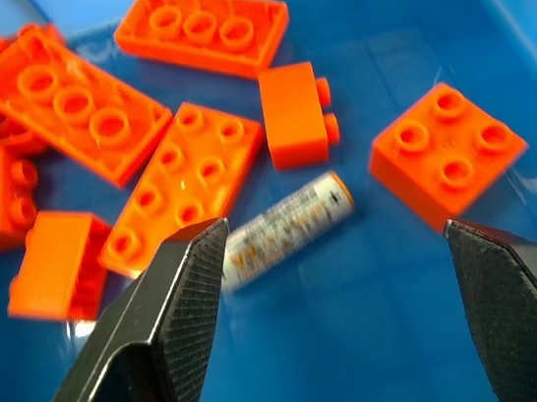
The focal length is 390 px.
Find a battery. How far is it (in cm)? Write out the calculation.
Location: (285, 227)
Opposite edges: (267, 211), (294, 252)
Size in the image = sqrt((294 - 267)^2 + (252 - 211)^2) = 49 px
Real size: about 1.4 cm
Distance = focal length * real size / size in the image = 390 * 1.4 / 49 = 11.1 cm
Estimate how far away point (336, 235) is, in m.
0.118
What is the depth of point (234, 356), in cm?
10.8
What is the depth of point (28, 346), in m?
0.113
